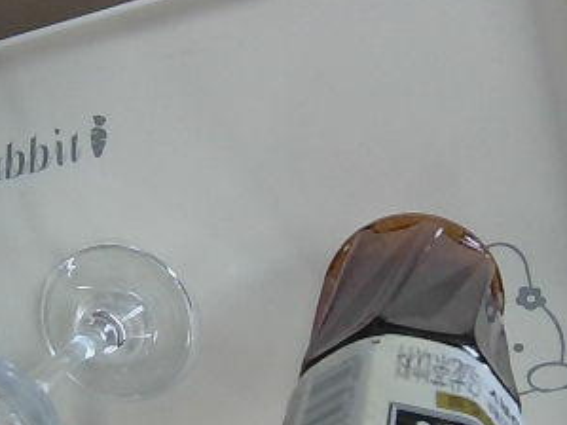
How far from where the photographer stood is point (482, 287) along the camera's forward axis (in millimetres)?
236

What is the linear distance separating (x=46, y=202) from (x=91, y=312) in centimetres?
5.1

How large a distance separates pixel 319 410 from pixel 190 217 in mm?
189

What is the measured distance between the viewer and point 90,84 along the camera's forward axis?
361mm

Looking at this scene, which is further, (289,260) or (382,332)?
(289,260)

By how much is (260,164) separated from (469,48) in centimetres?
9.1

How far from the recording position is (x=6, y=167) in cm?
37.7

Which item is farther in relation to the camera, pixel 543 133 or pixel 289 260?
pixel 289 260

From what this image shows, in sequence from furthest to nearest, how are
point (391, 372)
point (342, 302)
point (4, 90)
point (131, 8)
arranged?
point (4, 90), point (131, 8), point (342, 302), point (391, 372)

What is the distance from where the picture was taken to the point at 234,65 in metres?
0.346

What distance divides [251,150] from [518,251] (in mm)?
112

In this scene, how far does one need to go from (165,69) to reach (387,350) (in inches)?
7.69

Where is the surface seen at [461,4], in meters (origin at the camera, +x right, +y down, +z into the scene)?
(0.065, -0.076, 0.324)

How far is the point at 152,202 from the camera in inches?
14.35

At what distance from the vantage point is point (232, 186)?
0.356 metres

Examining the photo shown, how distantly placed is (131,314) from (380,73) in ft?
0.478

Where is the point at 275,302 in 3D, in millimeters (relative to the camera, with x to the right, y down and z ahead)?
(-3, 37, 361)

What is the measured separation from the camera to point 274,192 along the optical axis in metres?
0.352

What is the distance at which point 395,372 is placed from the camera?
18.3cm

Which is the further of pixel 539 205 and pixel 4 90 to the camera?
pixel 4 90

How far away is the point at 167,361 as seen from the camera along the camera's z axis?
376 mm

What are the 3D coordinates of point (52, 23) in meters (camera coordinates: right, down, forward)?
(-0.094, -0.076, 0.361)

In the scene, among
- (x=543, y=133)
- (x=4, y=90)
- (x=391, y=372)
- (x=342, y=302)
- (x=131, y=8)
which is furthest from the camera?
(x=4, y=90)
